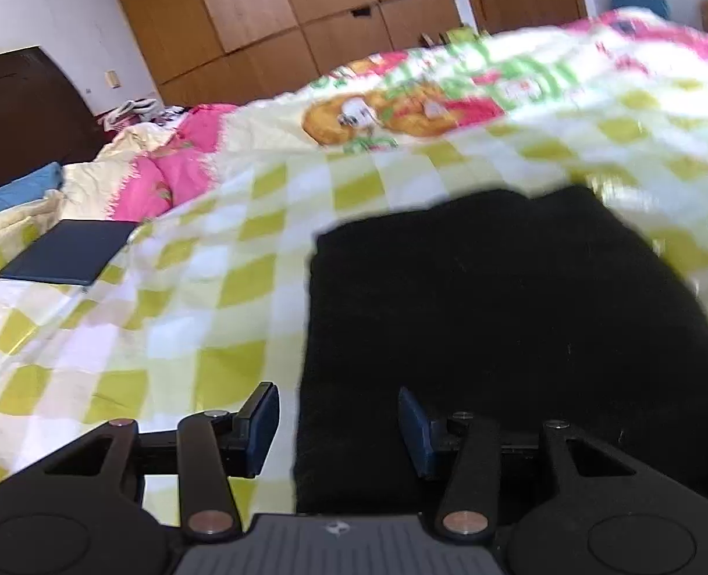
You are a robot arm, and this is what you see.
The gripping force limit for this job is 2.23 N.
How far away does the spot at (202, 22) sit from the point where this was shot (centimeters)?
180.4
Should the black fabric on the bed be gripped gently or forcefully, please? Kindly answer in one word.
Gently
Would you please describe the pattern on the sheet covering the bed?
It has a checked pattern of yellow-green and white squares.
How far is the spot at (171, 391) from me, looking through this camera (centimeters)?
28.3
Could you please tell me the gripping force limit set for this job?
2.23 N
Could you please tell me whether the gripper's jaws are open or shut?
They are open.
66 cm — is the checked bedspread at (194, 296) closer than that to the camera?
Yes
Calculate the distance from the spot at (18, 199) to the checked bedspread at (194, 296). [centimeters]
49.8
